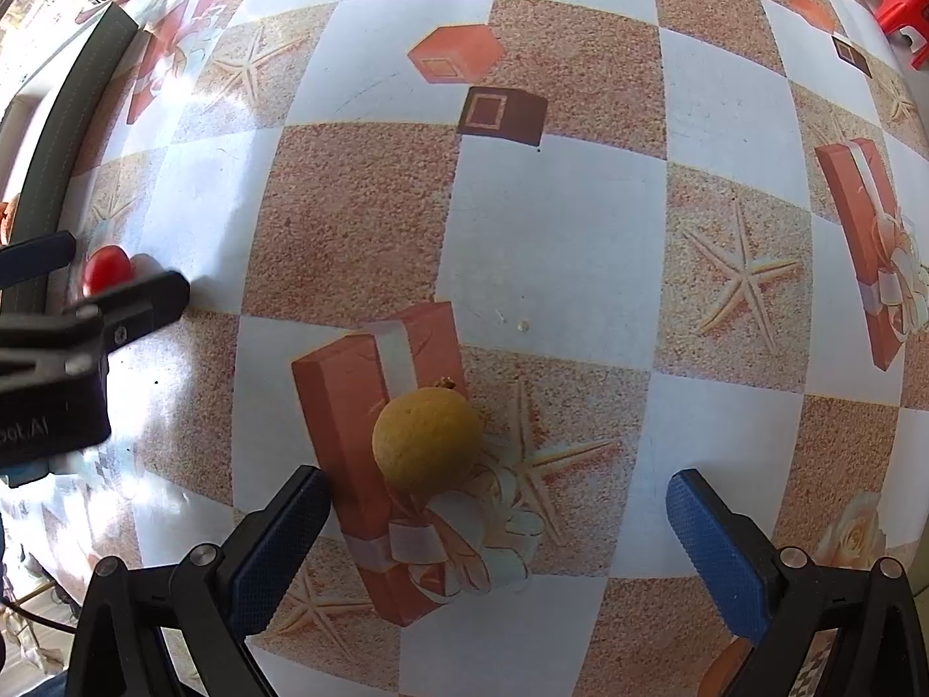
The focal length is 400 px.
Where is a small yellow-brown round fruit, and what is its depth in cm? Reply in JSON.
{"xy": [429, 431], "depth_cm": 10.1}
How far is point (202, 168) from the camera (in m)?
0.12
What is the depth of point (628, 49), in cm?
12.3
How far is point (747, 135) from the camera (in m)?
0.12
